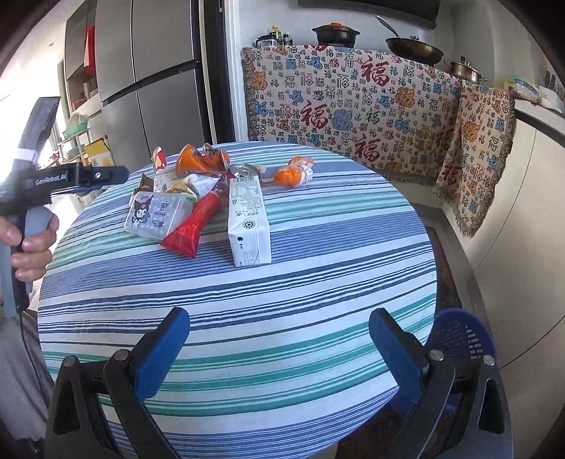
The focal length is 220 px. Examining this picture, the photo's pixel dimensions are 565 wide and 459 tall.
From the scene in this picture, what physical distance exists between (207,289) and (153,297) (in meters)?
0.06

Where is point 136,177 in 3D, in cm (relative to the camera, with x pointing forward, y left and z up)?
(42.1, 33.7, 15.8)

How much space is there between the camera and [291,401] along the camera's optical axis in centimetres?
13.3

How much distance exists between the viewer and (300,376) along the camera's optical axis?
0.15 metres

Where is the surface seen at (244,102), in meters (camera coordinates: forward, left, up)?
(0.809, 0.152, 0.626)

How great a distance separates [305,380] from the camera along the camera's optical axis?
145 mm

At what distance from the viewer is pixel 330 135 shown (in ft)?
2.76

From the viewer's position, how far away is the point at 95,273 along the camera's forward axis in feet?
0.71

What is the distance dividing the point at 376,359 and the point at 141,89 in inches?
54.93

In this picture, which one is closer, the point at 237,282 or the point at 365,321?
the point at 365,321

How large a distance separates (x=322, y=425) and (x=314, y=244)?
188mm

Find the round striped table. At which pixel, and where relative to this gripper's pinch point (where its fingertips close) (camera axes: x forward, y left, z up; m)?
(318, 282), offset (0.081, -0.037, -0.001)

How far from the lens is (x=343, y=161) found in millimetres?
441

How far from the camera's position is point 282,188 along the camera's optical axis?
13.60 inches

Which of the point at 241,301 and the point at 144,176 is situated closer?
the point at 241,301

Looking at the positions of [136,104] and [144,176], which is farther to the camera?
[136,104]

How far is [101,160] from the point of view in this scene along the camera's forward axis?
129.0 cm

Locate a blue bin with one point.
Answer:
[459, 339]

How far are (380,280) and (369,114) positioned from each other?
81.5 centimetres
